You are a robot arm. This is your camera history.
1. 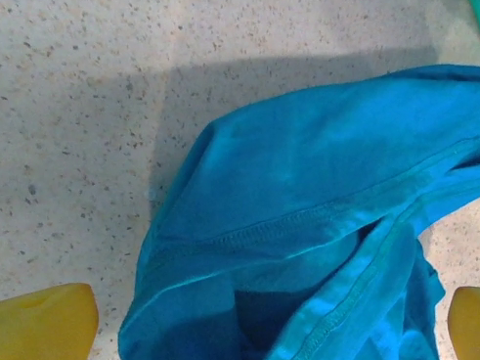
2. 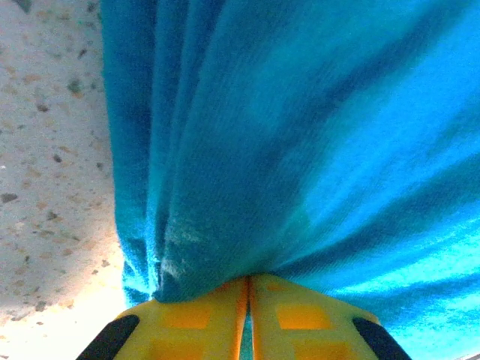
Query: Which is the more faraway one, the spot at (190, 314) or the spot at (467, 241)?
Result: spot at (467, 241)
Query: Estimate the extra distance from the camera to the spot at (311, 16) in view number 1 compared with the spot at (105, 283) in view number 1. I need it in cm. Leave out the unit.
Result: 11.7
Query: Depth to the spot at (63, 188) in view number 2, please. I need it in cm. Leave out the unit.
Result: 6.6
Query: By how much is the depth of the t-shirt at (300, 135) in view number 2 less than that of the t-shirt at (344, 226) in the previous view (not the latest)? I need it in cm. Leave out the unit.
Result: 12.7
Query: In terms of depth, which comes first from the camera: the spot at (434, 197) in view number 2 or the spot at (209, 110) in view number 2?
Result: spot at (209, 110) in view number 2
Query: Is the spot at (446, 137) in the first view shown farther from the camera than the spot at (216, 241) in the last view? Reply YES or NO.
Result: YES
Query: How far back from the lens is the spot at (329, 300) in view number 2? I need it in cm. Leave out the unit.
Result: 6.9
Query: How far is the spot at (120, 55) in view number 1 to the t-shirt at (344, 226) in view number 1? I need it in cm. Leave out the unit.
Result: 17.8
